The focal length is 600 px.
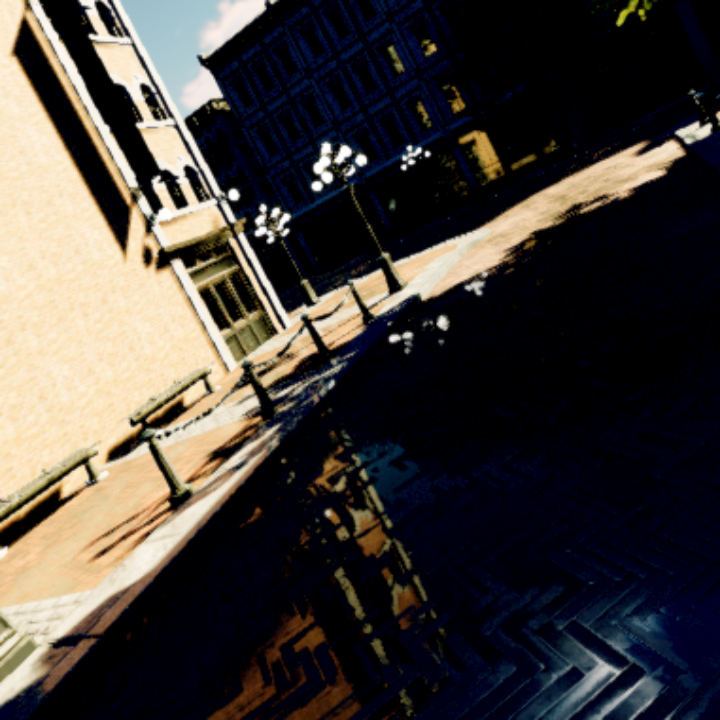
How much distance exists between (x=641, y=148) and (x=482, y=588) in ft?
57.3

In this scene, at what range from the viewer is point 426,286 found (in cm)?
1235

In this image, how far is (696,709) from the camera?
7.61ft

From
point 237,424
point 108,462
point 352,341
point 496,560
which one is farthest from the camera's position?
point 108,462

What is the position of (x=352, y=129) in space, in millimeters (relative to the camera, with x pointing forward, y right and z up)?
(29999, -435, 12028)

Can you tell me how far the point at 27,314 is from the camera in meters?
10.9

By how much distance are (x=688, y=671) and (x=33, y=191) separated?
1292 cm

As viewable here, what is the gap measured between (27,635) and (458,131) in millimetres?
27531

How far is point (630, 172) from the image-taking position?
555 inches

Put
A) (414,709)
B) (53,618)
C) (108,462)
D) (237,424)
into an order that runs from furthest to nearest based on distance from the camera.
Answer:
(108,462) > (237,424) > (53,618) > (414,709)

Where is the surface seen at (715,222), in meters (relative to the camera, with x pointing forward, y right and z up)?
(7.33, 4.23, 1.70)

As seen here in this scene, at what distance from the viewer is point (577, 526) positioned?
350cm

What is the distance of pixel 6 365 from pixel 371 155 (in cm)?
2379

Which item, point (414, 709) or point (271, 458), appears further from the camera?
point (271, 458)

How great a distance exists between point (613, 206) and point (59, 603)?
10623mm

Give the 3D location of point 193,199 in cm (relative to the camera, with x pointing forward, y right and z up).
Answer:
(1586, -457, 445)

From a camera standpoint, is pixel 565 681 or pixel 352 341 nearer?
pixel 565 681

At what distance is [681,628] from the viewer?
2632 millimetres

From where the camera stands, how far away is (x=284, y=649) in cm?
377

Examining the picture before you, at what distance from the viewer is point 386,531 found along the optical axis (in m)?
4.43

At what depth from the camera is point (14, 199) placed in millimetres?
11222

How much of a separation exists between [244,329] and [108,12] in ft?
31.4

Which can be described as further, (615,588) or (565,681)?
(615,588)
